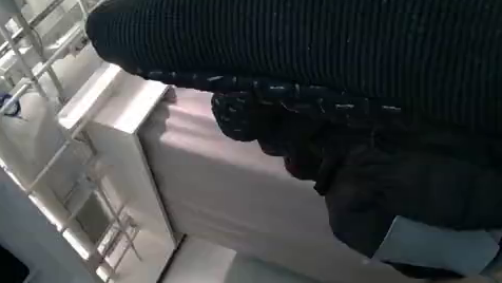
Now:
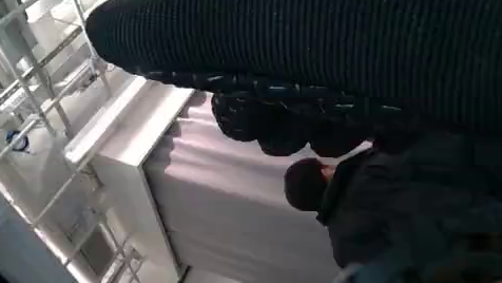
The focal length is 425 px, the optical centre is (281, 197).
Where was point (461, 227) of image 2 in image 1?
moved
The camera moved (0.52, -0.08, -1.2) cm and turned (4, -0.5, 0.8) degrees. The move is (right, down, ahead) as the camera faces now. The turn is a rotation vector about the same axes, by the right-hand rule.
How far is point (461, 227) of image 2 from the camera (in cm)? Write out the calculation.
In image 1: it moved, so can't triangulate
Depth by eye ≈ 18.7 cm
